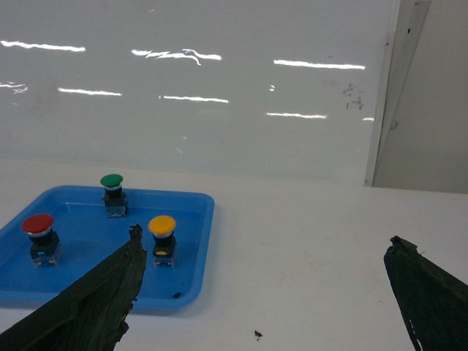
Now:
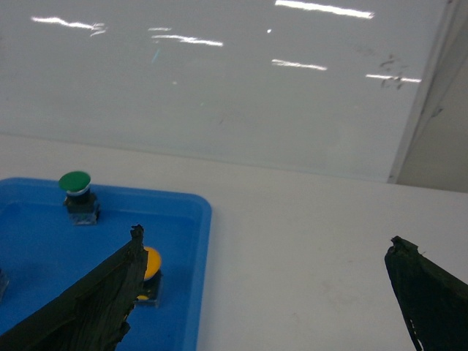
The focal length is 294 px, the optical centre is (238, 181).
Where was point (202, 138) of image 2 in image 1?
[207, 157]
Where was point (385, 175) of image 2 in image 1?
[361, 180]
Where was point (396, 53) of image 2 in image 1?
[354, 82]
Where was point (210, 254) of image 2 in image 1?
[213, 235]
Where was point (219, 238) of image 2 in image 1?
[221, 224]
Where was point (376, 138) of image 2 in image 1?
[349, 149]
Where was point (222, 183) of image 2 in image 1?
[223, 189]
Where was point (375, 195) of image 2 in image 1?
[352, 195]
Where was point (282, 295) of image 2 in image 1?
[271, 260]
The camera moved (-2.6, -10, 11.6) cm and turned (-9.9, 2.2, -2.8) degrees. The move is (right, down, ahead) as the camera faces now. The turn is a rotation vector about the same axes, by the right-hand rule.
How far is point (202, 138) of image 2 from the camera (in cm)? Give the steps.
Match in image 1: (207, 157)
Lens distortion: small
With the camera's turn undone = (207, 157) rotated by (9.9, -2.2, 2.8) degrees = (197, 103)
Parallax in y = 103 − 138 = -35 px
Pixels from centre = 103 − 181 = -78 px
Depth = (focal length × move down − pixels from centre × move ahead) ÷ parallax = (294 × (-10) − (-78) × 11.6) ÷ (-35) = (-2940 − (-904.8)) ÷ (-35) = -2035.2 ÷ (-35) = 58.1 cm
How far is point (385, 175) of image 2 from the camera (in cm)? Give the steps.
Match in image 1: (361, 180)
Lens distortion: small
With the camera's turn undone = (361, 180) rotated by (9.9, -2.2, 2.8) degrees = (351, 135)
Parallax in y = 135 − 175 = -40 px
Pixels from centre = 135 − 181 = -46 px
Depth = (focal length × move down − pixels from centre × move ahead) ÷ parallax = (294 × (-10) − (-46) × 11.6) ÷ (-40) = (-2940 − (-533.6)) ÷ (-40) = -2406.4 ÷ (-40) = 60.2 cm
